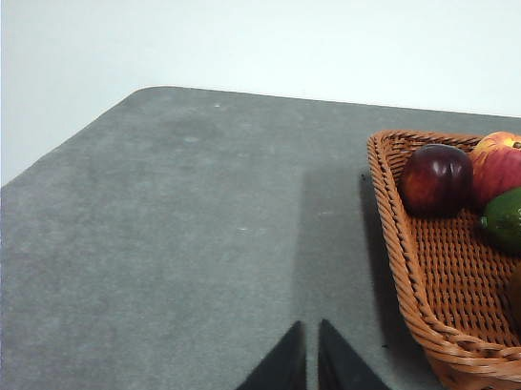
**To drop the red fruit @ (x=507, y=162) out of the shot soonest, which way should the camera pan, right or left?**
Left.

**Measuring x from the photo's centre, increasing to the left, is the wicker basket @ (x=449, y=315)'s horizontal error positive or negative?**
Negative.

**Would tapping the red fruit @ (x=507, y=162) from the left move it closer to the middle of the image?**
No.

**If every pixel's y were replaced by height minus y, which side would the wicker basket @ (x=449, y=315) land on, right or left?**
Right.

